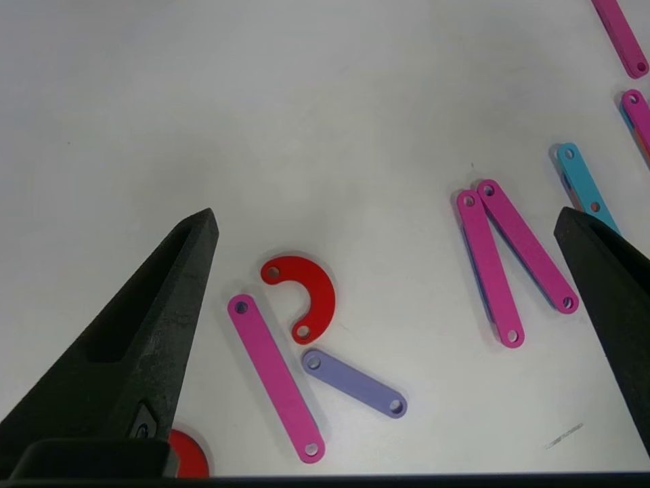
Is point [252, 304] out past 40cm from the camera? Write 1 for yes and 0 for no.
0

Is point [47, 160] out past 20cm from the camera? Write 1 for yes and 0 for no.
1

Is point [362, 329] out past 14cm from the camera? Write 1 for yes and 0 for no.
1

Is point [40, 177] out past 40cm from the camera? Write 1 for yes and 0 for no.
0

